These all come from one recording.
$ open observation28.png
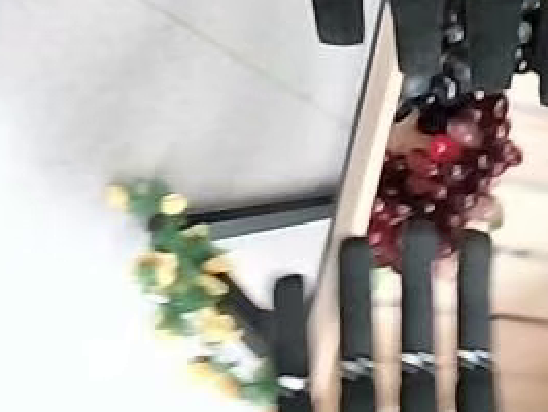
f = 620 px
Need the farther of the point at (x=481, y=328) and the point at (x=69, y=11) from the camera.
The point at (x=69, y=11).
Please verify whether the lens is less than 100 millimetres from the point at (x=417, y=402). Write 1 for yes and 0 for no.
0
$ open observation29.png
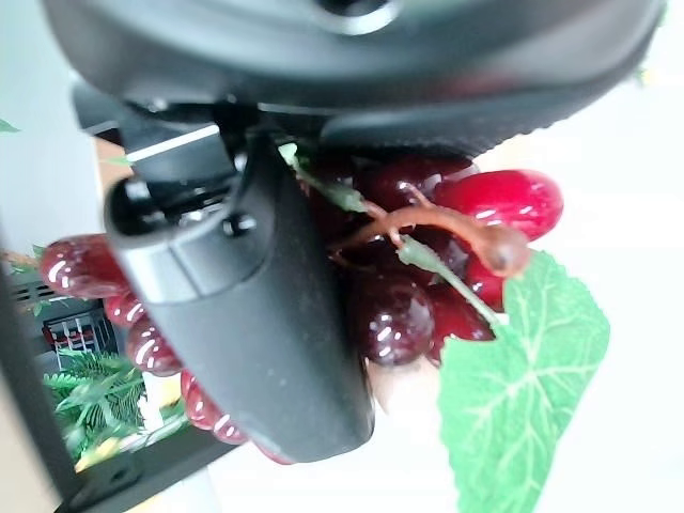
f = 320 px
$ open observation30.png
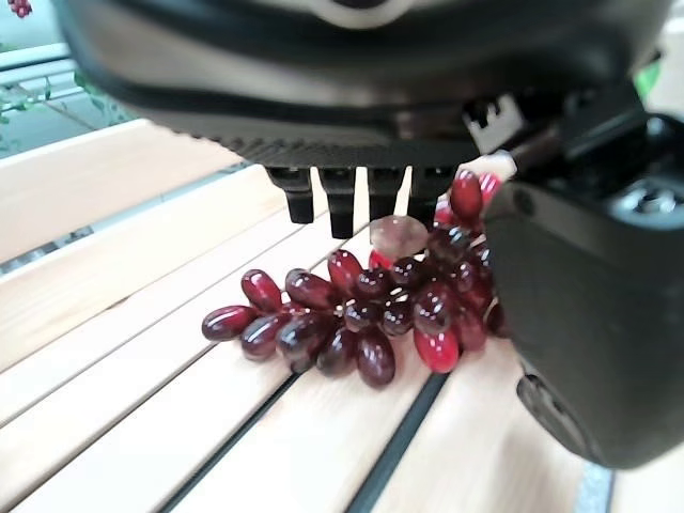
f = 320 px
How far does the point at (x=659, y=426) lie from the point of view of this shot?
63 millimetres.
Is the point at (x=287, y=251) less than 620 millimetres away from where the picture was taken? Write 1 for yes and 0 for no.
1
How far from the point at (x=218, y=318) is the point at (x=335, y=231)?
85 millimetres.
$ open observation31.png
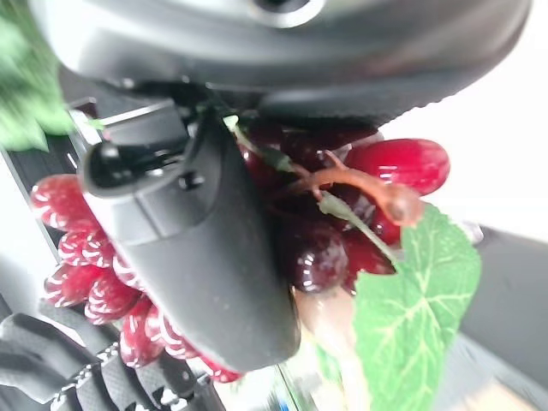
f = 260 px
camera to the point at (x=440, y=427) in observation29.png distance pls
77 millimetres.
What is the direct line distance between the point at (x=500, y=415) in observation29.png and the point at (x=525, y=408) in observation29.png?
6 millimetres.
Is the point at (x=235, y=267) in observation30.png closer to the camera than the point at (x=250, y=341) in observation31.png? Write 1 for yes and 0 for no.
0
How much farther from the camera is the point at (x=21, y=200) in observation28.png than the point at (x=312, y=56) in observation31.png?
661 millimetres.
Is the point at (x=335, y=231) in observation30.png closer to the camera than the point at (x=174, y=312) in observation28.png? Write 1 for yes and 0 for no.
1
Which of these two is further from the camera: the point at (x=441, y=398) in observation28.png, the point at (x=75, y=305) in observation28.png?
The point at (x=75, y=305) in observation28.png.
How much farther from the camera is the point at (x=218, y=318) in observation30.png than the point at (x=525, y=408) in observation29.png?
111 millimetres.
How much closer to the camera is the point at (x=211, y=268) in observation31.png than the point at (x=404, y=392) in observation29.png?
26 millimetres.
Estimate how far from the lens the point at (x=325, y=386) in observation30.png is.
174 millimetres.
